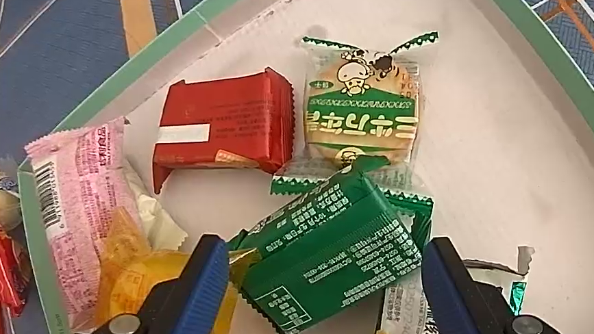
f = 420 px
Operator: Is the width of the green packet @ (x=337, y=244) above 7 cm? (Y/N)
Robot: N
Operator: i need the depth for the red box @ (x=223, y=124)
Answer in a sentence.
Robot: Seen from the camera, the red box @ (x=223, y=124) lies at a depth of 18.3 cm.
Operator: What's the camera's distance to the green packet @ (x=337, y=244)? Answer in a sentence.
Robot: By my estimate, the green packet @ (x=337, y=244) is 13.9 cm from the camera.
